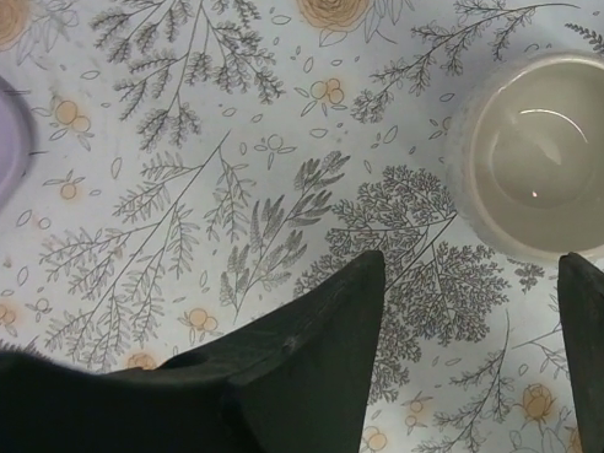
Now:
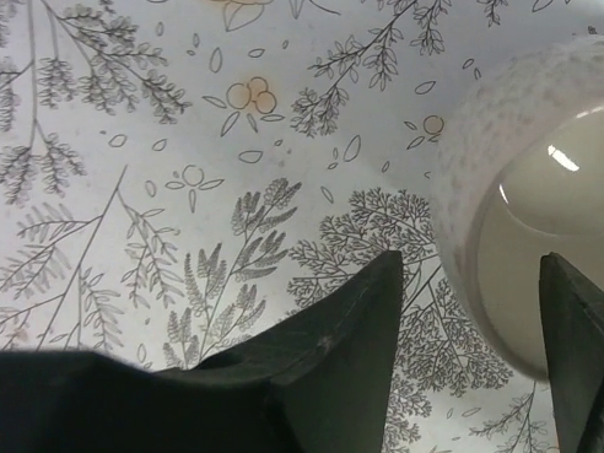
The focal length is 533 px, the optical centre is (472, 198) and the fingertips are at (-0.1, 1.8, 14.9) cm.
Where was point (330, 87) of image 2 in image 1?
[382, 90]
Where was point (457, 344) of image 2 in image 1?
[448, 298]
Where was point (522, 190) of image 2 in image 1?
[507, 173]
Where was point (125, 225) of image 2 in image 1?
[218, 174]
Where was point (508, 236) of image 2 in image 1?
[497, 206]
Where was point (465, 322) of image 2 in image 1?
[456, 279]
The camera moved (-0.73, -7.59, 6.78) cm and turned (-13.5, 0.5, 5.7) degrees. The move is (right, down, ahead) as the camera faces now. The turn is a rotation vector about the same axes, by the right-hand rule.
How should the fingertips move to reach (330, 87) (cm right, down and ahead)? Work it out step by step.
Same point in image 1: (382, 90)
Lens distortion: small
Without the rotation = (382, 90) rotated by (13.5, -0.5, -5.7) degrees = (352, -39)
Disparity in y = -39 - 87 = -126 px
Pixels from centre = -39 - 198 = -237 px
Depth = (focal length * move down - pixels from centre * move ahead) / disparity = (533 * (-7.59) - (-237) * 6.78) / (-126) = (-4045.47 - (-1606.86)) / (-126) = -2438.61 / (-126) = 19.4 cm
Right of the camera = (x - centre x) * depth / focal length = (330 - 472) * 19.4 / 533 = -5.2 cm
Down from the camera = (y - centre y) * depth / focal length = (87 - 198) * 19.4 / 533 = -4.0 cm
Offset = (right, down, depth) - fingertips = (-5.2, -4.0, 19.4) - (-0.1, 1.8, 14.9) = (-5.1, -5.8, 4.5) cm
Between the fingers? no
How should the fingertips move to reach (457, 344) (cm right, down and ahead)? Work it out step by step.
Same point in image 1: (448, 298)
Lens distortion: small
Without the rotation = (448, 298) rotated by (13.5, -0.5, -5.7) degrees = (447, 174)
Disparity in y = 174 - 344 = -170 px
Pixels from centre = 174 - 198 = -24 px
Depth = (focal length * move down - pixels from centre * move ahead) / disparity = (533 * (-7.59) - (-24) * 6.78) / (-170) = (-4045.47 - (-162.72)) / (-170) = -3882.75 / (-170) = 22.8 cm
Right of the camera = (x - centre x) * depth / focal length = (457 - 472) * 22.8 / 533 = -0.6 cm
Down from the camera = (y - centre y) * depth / focal length = (344 - 198) * 22.8 / 533 = 6.2 cm
Offset = (right, down, depth) - fingertips = (-0.6, 6.2, 22.8) - (-0.1, 1.8, 14.9) = (-0.5, 4.4, 7.9) cm
Between the fingers? no
